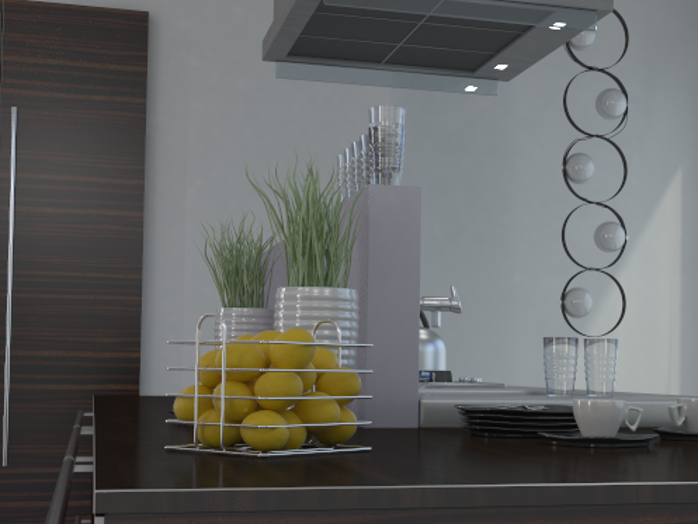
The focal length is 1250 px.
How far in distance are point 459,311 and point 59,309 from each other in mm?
2876

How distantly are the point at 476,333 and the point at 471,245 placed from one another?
484 millimetres

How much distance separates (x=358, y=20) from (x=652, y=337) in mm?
3655

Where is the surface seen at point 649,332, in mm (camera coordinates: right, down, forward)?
(1707, 397, 6954)

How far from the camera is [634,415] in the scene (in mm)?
2369

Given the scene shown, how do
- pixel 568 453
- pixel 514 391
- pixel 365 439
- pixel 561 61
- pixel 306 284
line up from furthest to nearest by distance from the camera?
pixel 561 61 > pixel 514 391 > pixel 306 284 > pixel 365 439 > pixel 568 453

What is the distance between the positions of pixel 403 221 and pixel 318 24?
6.00 ft

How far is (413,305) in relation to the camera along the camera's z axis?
2300mm

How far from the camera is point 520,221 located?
6.85 m

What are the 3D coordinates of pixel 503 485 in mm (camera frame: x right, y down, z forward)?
(148, 214, 1180)

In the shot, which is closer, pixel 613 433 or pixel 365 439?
pixel 613 433

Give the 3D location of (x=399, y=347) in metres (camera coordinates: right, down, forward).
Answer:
(0.09, 0.16, 2.29)

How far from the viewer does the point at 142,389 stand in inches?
218

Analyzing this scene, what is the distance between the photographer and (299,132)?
18.9 ft

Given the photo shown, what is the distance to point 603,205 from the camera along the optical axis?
626 cm

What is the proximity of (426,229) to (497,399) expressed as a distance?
4.45 m

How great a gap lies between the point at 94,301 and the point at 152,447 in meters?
3.88

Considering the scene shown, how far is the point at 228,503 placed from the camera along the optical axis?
1.13 metres

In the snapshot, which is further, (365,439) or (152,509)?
(365,439)

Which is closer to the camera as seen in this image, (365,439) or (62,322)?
(365,439)

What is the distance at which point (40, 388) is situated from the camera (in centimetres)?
539

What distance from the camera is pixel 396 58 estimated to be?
173 inches

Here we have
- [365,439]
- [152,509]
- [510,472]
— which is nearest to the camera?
[152,509]
